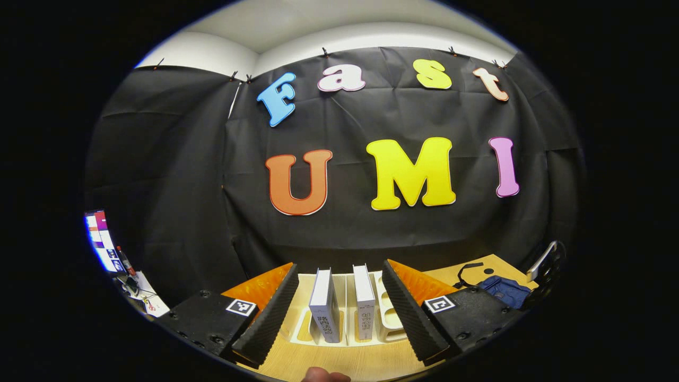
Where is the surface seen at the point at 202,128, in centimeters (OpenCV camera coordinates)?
(-75.1, -40.5, 63.0)

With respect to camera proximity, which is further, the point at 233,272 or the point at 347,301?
the point at 233,272

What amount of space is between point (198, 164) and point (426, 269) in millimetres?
1209

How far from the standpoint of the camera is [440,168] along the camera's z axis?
1.889 ft

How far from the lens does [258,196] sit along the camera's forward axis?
0.74 m

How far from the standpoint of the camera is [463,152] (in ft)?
1.79

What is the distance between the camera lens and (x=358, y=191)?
2.136 feet

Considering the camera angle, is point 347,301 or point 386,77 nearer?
point 347,301

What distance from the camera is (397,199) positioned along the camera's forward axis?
61.4 cm

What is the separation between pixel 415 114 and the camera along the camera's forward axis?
23.79 inches

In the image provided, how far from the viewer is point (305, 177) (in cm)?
70.9

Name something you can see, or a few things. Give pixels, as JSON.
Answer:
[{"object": "lit screen", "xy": [101, 241]}, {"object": "schoolbag", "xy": [504, 291]}, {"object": "bookshelf", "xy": [389, 318]}]

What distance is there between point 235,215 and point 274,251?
0.957 feet

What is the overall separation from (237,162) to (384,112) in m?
0.78

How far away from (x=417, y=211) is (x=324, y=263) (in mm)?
449

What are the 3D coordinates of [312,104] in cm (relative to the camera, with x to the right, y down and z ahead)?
(-12.9, -49.1, 71.0)

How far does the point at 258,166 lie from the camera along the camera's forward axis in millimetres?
759
